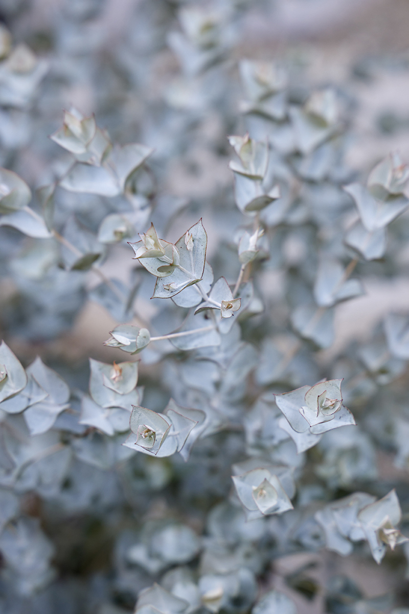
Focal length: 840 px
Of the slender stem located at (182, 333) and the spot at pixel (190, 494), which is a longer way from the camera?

The spot at pixel (190, 494)

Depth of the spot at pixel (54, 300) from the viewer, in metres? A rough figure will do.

About 0.73 metres

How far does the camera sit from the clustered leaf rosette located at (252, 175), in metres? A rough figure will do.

About 0.55 metres

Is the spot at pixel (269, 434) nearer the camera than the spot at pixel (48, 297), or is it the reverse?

The spot at pixel (269, 434)

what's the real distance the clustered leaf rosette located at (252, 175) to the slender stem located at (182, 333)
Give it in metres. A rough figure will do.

About 0.11 metres

